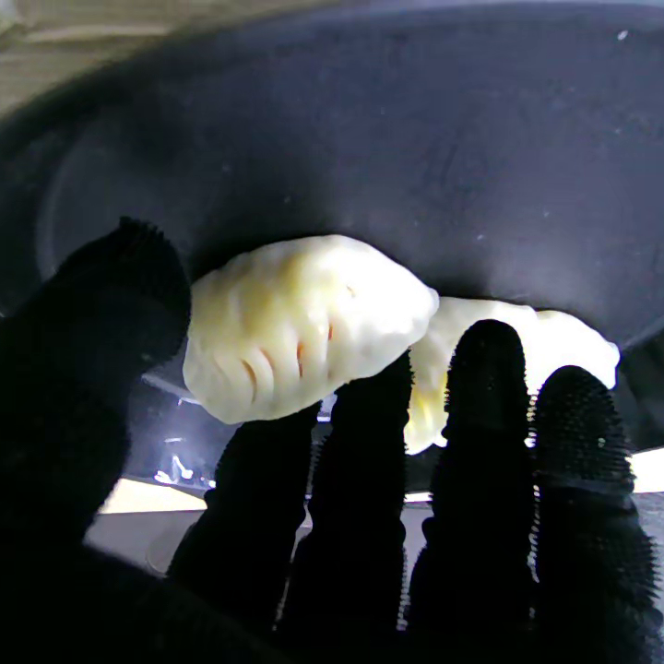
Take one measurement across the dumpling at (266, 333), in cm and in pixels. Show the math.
True size ≈ 5.9 cm
Opposite edges: (183, 373), (404, 268)
Apparent size = √((404 − 183)² + (373 − 268)²) = 245 px
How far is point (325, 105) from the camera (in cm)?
8.7
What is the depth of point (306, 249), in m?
0.11
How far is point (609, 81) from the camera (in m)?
0.09
